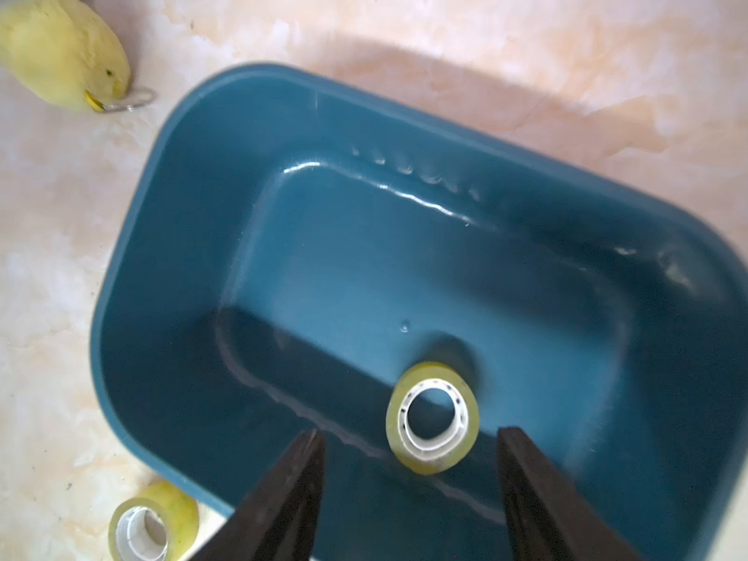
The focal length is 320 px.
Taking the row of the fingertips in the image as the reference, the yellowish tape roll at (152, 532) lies below it.
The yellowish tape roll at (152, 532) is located 22.0cm from the end effector's fingertips.
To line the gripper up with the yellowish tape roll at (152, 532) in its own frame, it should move 16.3cm to the left and 14.0cm down.
